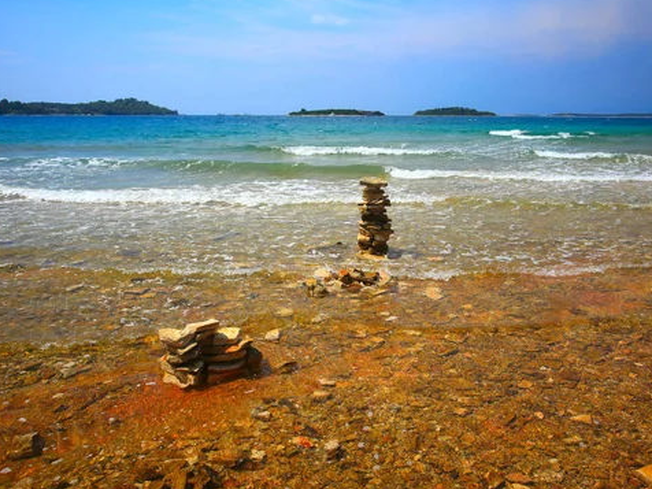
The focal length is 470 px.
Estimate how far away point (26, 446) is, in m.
3.460
